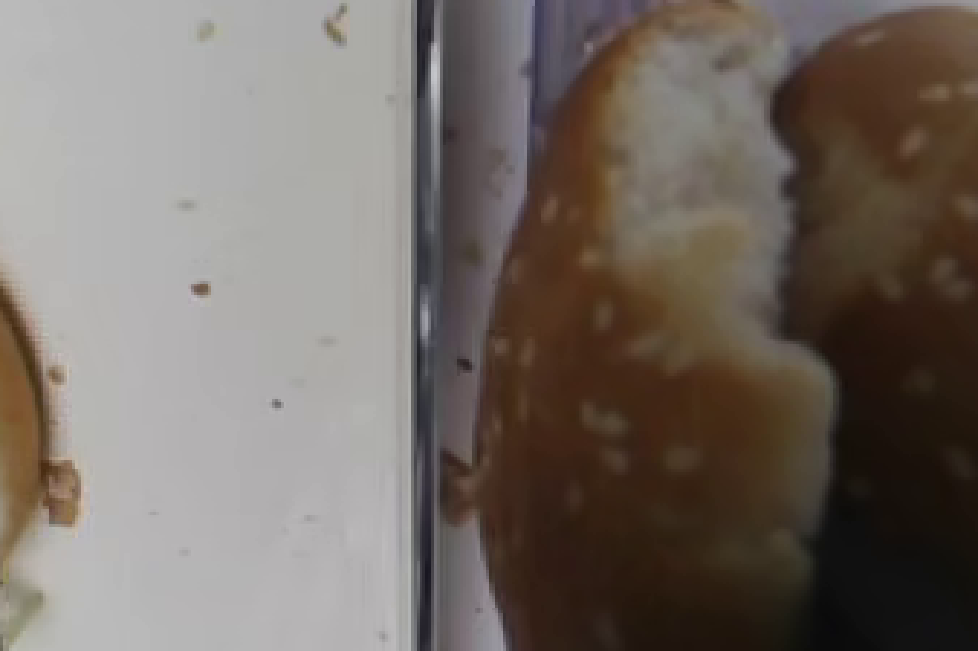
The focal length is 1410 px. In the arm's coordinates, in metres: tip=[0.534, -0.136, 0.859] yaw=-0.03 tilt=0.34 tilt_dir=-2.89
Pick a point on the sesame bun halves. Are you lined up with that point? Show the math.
Sesame bun halves: at (878, 444)
Spot straight below the gripper: (560, 169)
Error right in the image ~ 0.037 m
Error up in the image ~ 0.019 m (as if seen from straight overhead; perspective puts the point's pixel below the landing spot)
Image right, in the arm's axes = (cos(yaw), sin(yaw)) = (cos(-0.03), sin(-0.03)) = (1.000, -0.030)
Image up, in the arm's axes = (-sin(yaw), cos(yaw)) = (0.030, 1.000)
Move = error right * image right + error up * image up = 0.037 * (1.000, -0.030) + 0.019 * (0.030, 1.000) = (0.038, 0.018) m
Target = tip + move = (0.534, -0.136) + (0.038, 0.018) = (0.572, -0.118) m
Distance to move = sqrt(0.038**2 + 0.018**2) = 0.042 m
Lined up (within 0.02 m)? 0.042 >= 0.02, so no
